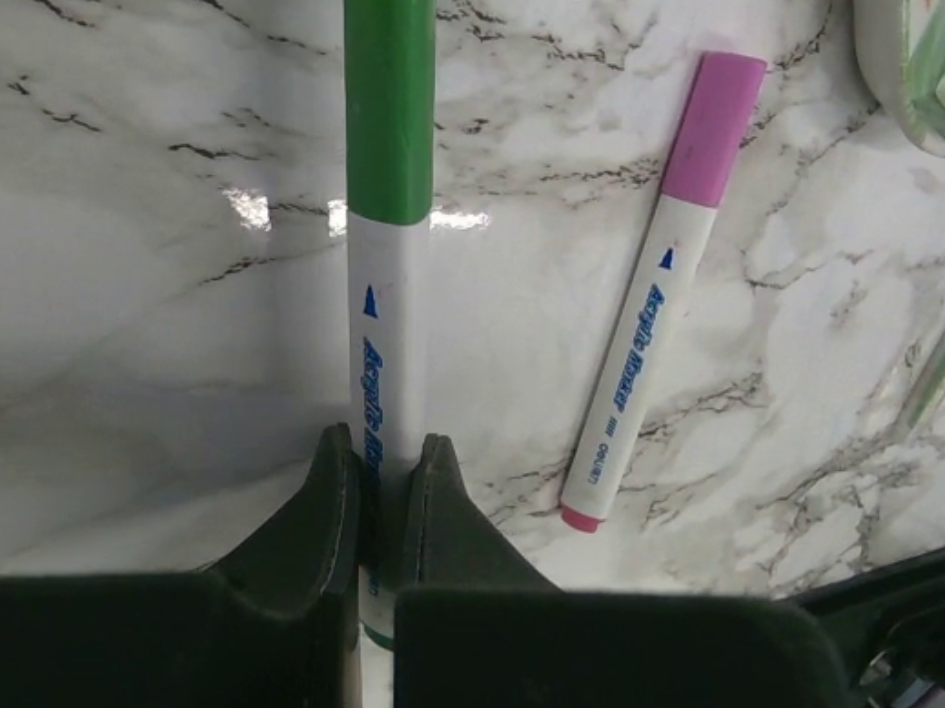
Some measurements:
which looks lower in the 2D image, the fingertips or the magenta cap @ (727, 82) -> The fingertips.
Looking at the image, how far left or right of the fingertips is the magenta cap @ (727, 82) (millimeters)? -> 68 millimeters to the right.
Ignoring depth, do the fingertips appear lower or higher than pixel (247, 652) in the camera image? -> Higher.
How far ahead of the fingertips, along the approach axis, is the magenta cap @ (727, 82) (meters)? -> About 0.057 meters.
